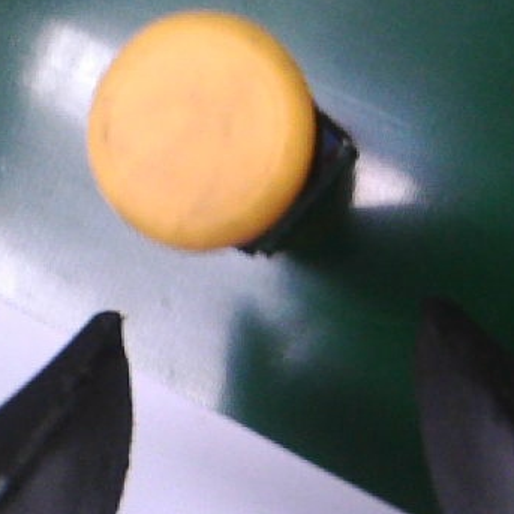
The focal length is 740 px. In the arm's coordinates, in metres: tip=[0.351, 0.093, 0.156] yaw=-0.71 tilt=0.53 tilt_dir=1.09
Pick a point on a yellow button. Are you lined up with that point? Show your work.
Yellow button: at (203, 110)
Where the gripper would land: (321, 331)
Offset right in the image ≈ -0.009 m
Offset up in the image ≈ 0.037 m
Image right, in the arm's axes = (cos(yaw), sin(yaw)) = (cos(-0.71), sin(-0.71)) = (0.758, -0.652)
Image up, in the arm's axes = (-sin(yaw), cos(yaw)) = (0.652, 0.758)
Move = offset right × image right + offset up × image up = -0.009 × (0.758, -0.652) + 0.037 × (0.652, 0.758) = (0.017, 0.034) m
New position = tip + move = (0.351, 0.093) + (0.017, 0.034) = (0.368, 0.127) m
Length of the move = √(0.017² + 0.034²) = 0.038 m
Lined up (within 0.02 m)? 0.038 ≥ 0.02, so no
